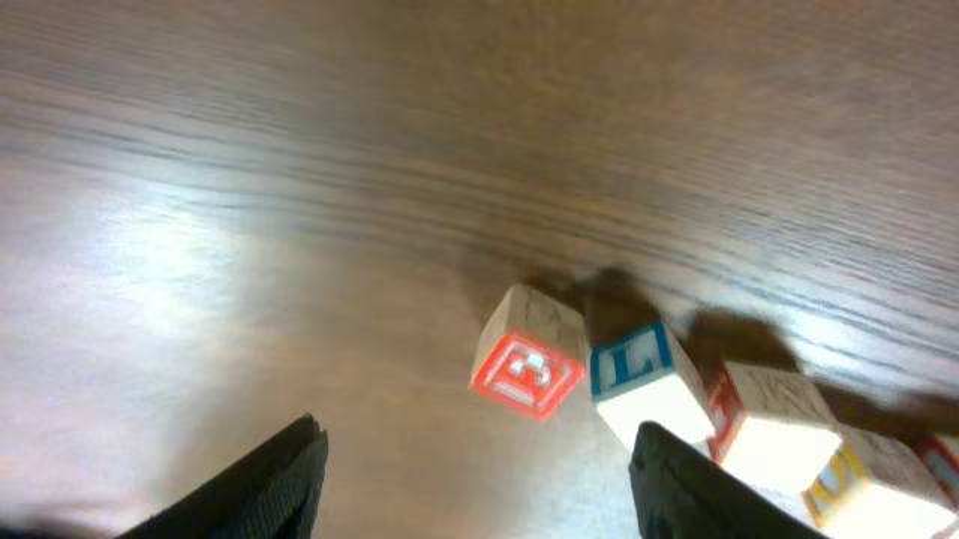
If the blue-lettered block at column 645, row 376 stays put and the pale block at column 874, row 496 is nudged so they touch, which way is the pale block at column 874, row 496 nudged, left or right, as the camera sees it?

left

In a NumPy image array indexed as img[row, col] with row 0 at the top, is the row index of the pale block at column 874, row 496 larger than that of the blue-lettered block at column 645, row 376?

yes

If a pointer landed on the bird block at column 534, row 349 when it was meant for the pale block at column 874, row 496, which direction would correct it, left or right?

right

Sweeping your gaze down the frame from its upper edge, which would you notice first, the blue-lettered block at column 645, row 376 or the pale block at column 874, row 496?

the blue-lettered block

